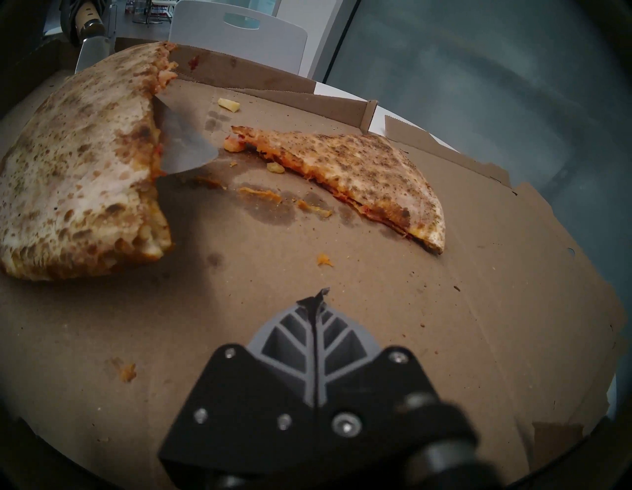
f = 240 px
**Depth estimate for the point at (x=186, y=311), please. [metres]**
0.099 meters.

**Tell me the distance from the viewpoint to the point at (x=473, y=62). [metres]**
0.547 meters.

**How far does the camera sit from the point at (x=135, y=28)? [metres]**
2.337 meters.

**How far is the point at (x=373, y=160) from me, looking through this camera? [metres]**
0.238 meters.

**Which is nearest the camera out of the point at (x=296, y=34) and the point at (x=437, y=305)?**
The point at (x=437, y=305).

